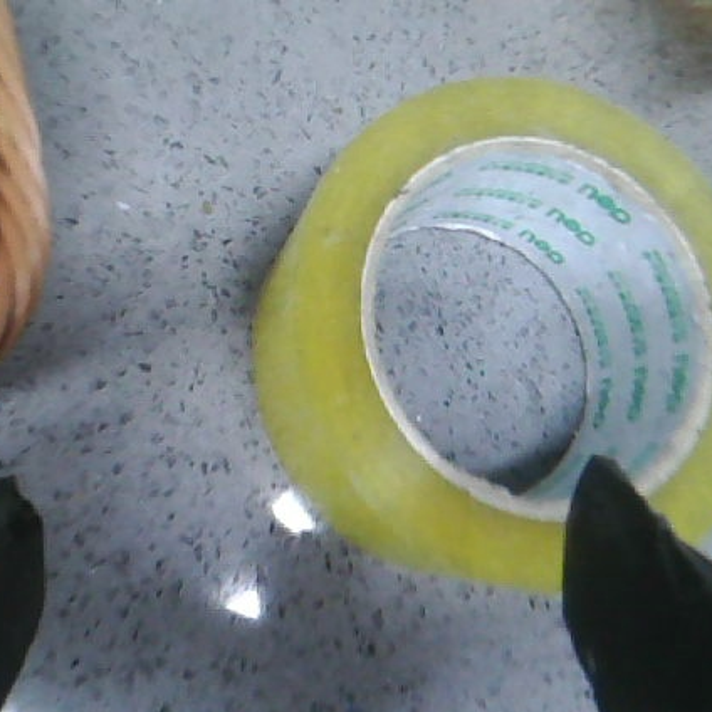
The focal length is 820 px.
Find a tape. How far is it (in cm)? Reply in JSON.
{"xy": [524, 163], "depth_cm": 18.6}
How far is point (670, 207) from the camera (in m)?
0.185
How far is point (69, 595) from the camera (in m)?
0.183
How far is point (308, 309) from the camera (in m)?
0.159
